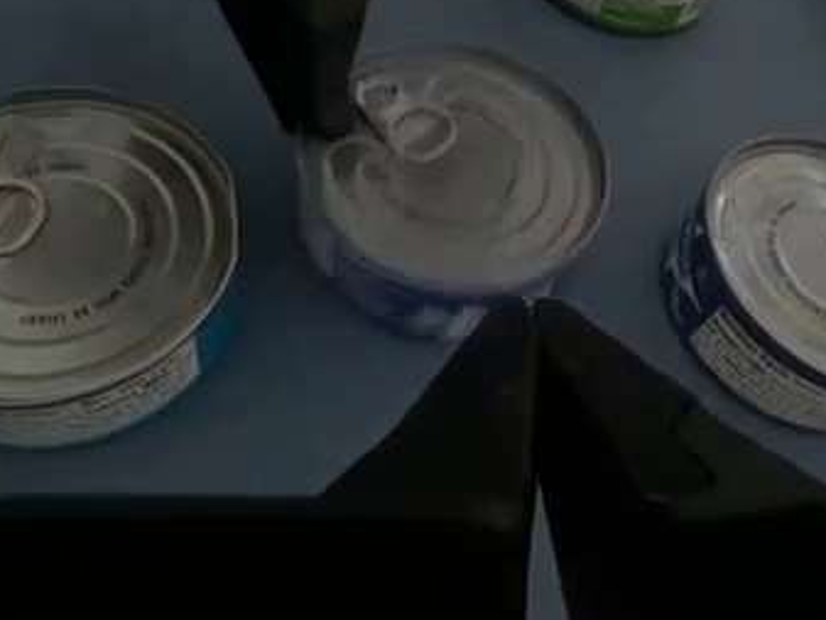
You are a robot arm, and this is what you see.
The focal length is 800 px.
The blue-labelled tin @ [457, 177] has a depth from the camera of 8.7 in.
